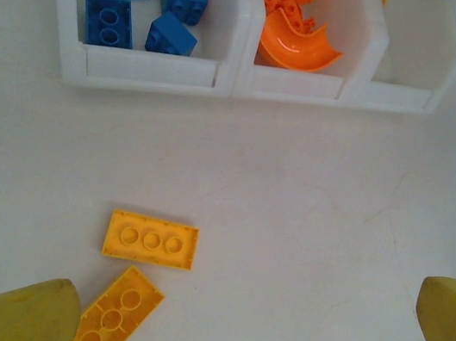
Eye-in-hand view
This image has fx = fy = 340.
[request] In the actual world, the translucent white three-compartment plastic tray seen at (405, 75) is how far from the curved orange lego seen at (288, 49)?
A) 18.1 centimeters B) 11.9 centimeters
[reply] A
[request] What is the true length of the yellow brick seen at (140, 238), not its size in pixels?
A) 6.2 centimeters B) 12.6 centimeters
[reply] A
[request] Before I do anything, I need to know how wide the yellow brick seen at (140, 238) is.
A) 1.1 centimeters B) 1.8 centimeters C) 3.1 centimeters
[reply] C
